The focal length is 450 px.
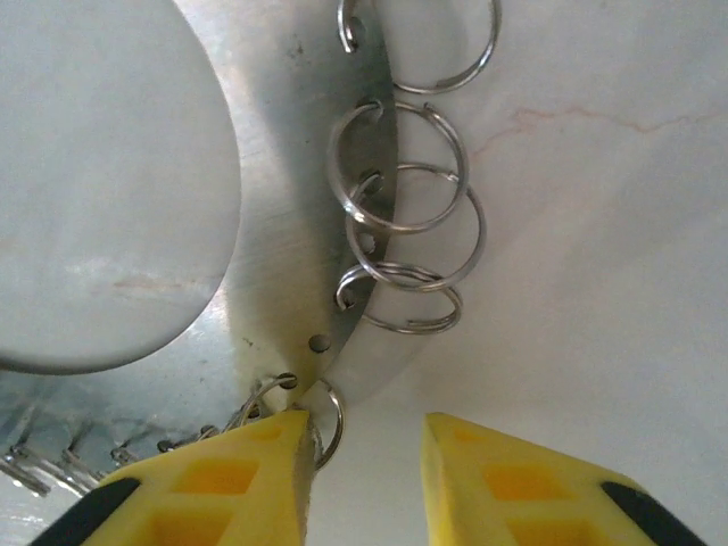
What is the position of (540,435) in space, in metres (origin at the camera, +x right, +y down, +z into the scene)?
(0.042, 0.038, 0.103)

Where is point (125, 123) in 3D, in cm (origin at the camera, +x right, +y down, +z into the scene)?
(-4.0, -2.5, 7.5)

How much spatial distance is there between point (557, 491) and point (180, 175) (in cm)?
7.9

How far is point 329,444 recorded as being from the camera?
0.104 m

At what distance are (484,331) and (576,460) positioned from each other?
0.029 meters

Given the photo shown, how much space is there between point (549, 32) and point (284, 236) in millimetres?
55

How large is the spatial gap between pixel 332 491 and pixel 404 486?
0.018m

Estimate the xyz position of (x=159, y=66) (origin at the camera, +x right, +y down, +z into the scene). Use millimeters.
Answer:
(-33, -33, 72)

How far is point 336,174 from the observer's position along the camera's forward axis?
3.06 inches

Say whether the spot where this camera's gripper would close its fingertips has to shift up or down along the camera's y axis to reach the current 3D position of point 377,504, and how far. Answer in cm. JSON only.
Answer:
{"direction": "down", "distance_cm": 2.5}

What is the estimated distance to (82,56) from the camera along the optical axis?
7.1 centimetres

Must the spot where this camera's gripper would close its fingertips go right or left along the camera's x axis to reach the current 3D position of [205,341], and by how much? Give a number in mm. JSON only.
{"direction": "left", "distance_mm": 34}

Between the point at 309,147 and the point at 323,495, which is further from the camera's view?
the point at 323,495

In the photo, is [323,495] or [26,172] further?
[323,495]

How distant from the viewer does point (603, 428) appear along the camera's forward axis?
0.337ft

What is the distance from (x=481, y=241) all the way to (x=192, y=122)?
55mm

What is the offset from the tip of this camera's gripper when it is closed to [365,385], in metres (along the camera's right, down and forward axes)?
(0.000, -0.009, 0.003)

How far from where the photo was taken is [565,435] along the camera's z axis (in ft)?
0.339

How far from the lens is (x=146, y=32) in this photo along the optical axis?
0.229 ft

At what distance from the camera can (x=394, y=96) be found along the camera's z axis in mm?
72

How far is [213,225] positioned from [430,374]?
5.4 centimetres

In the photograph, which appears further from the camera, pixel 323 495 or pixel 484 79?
pixel 323 495

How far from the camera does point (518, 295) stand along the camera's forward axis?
8.9 centimetres

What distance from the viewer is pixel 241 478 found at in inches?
2.79

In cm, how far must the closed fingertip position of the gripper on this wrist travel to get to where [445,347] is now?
2.4
